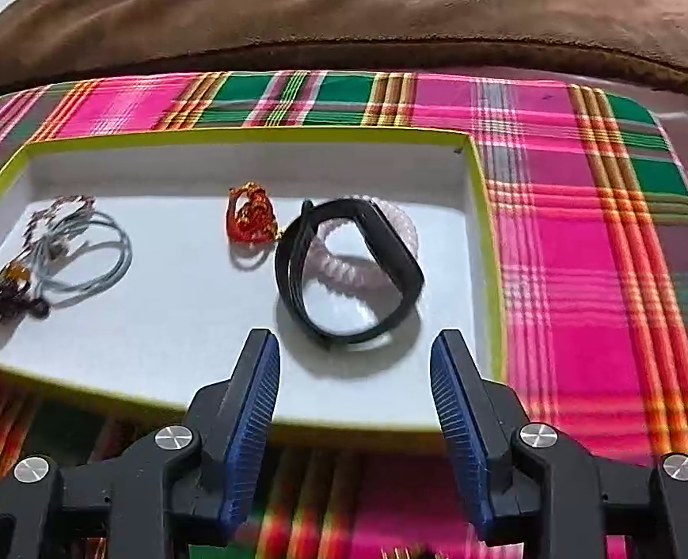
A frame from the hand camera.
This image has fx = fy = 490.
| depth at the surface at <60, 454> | 17 centimetres |
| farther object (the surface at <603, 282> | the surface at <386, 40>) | The surface at <386, 40> |
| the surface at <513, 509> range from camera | 7 centimetres |
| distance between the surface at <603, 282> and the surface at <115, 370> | 23 centimetres |
